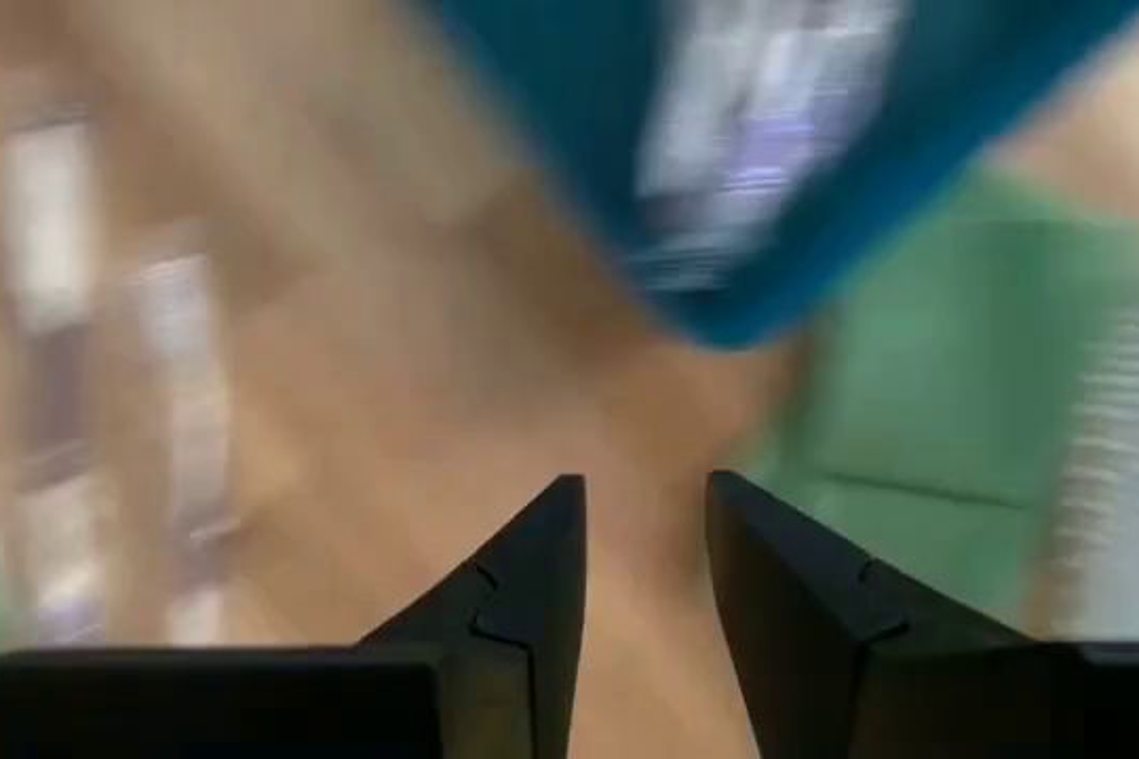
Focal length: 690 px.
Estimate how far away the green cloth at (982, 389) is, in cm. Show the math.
Actual size ≈ 8.7 cm
Edges: (829, 331), (1069, 423)
Size in the image = √((1069 − 829)² + (423 − 331)²) = 257 px
Depth = focal length × actual size ÷ size in the image = 690 × 8.7 ÷ 257 = 23.4 cm
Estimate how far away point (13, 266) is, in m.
0.210
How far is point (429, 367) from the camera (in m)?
0.223
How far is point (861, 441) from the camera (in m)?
0.226
